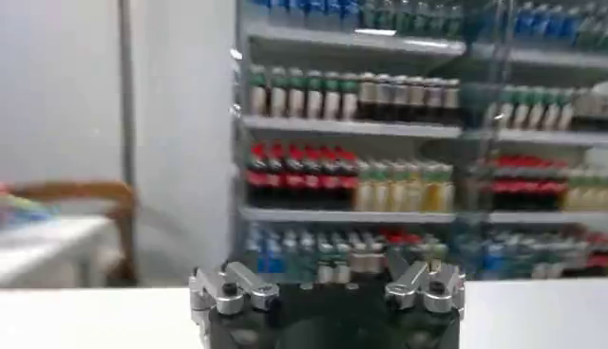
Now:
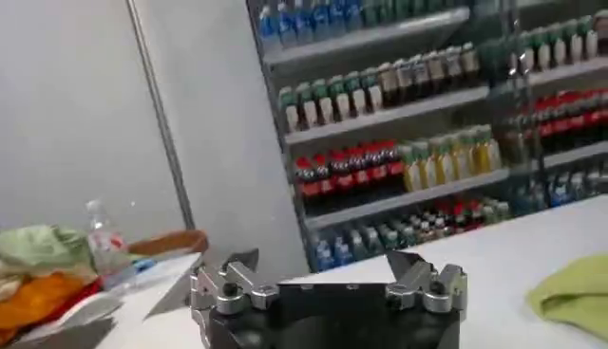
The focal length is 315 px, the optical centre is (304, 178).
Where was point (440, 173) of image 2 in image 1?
[391, 199]
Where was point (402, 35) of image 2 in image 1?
[395, 50]
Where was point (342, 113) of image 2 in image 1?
[311, 111]
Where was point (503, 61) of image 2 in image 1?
[483, 107]
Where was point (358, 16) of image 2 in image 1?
[356, 15]
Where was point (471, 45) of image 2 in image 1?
[457, 82]
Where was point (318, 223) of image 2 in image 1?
[255, 215]
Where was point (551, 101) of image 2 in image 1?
[513, 161]
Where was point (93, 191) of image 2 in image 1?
[26, 113]
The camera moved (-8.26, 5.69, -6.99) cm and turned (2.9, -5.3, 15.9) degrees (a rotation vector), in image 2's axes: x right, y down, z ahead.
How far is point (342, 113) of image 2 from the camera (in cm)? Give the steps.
Match in image 1: (311, 111)
Lens distortion: small
Without the rotation = (311, 111) rotated by (-2.9, 5.3, -15.9) degrees = (323, 124)
Disparity in x = 323 - 342 = -19 px
Pixels from centre = 323 - 304 = 19 px
Depth = (focal length * move right - pixels from centre * move ahead) / disparity = (315 * (-8.26) - 19 * (-6.99)) / (-19) = (-2601.9 - (-132.81)) / (-19) = -2469.09 / (-19) = 130.0 cm
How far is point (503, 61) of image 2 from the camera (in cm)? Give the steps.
Match in image 1: (483, 107)
Lens distortion: small
Without the rotation = (483, 107) rotated by (-2.9, 5.3, -15.9) degrees = (495, 68)
Disparity in x = 495 - 503 = -8 px, too small to triangulate
Estimated depth ≈ 121.8 cm
